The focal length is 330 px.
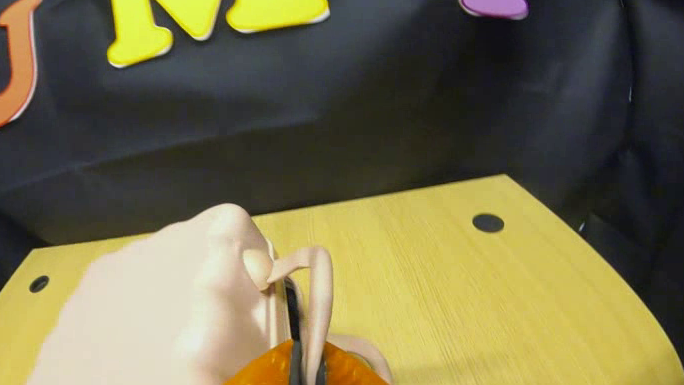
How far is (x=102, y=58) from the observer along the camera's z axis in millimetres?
341

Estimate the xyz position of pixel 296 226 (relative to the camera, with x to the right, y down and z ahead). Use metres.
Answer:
(-0.074, 0.063, 0.511)

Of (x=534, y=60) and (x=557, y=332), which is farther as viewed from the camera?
(x=534, y=60)

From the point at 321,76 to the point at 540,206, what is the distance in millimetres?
457

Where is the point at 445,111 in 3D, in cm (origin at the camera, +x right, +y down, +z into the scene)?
(17.9, -15.8, 50.9)

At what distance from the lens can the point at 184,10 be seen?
0.337 metres

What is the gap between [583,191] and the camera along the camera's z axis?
0.647 metres

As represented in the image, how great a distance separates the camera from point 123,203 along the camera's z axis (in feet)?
1.568

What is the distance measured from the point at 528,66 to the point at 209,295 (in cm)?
63.5

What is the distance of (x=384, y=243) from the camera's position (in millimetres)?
458

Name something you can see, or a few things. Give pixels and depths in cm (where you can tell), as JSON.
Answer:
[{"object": "suitcase", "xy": [145, 337]}, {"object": "tabletop", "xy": [505, 327], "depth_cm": 30.2}]

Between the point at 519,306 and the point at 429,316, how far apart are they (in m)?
0.119

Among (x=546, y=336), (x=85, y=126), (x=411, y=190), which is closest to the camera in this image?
(x=546, y=336)

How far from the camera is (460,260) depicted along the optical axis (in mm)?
411

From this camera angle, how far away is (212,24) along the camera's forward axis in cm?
36.1

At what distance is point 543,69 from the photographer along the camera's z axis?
48.3 centimetres

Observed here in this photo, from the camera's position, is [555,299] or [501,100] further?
[501,100]

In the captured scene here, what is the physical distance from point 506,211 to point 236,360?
51.1 cm
